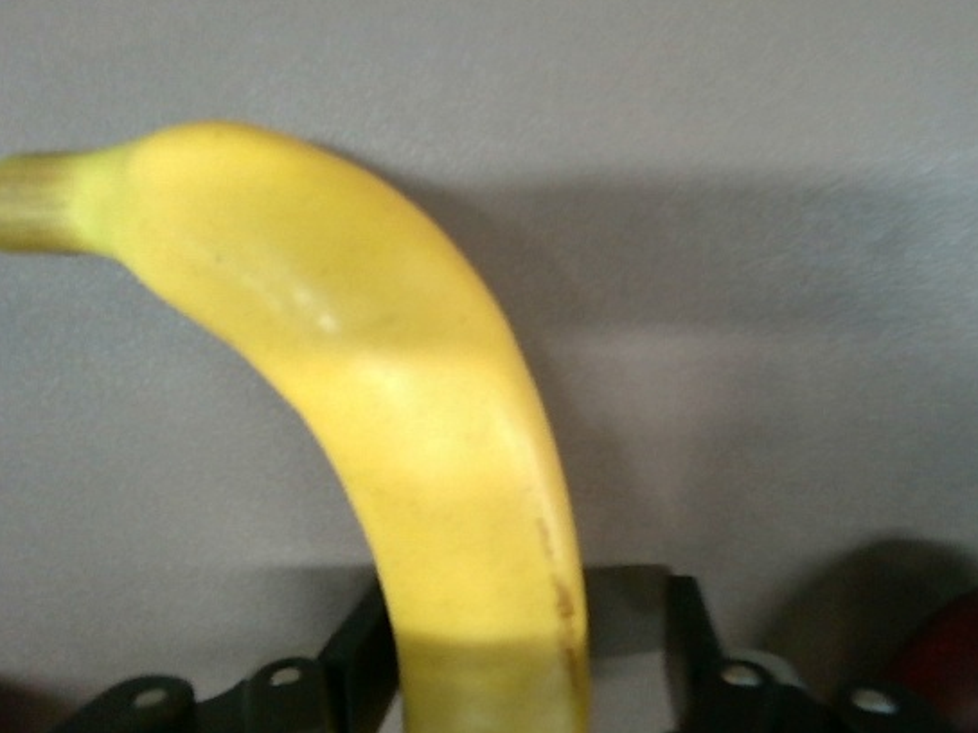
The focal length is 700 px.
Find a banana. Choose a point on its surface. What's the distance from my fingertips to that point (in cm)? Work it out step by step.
Where the fingertips would meet: at (533, 632), depth ≈ 16.4 cm
Banana: at (266, 236), depth ≈ 10.7 cm
Forward = object depth - fingertip depth = 10.7 - 16.4 = -5.7 cm
Right of the fingertips ≈ -3.8 cm
Down from the fingertips ≈ -8.3 cm
Distance = √(forward² + right² + down²) = √((-5.7)² + (-3.8)² + (-8.3)²) = 10.8 cm
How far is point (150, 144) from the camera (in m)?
0.113
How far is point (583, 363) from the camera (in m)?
0.148
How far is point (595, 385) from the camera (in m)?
0.148
